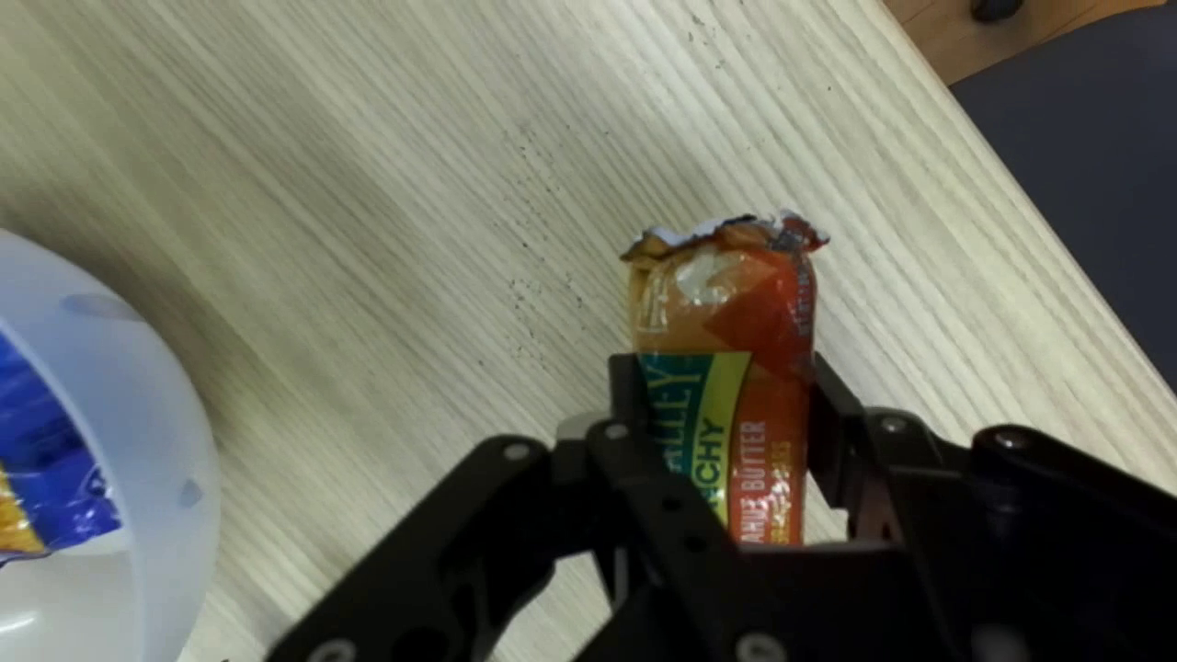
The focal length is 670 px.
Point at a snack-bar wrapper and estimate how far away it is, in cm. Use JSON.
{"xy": [721, 281], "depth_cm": 14.2}
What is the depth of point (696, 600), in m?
0.08
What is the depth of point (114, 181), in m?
0.24
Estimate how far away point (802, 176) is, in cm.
22.3
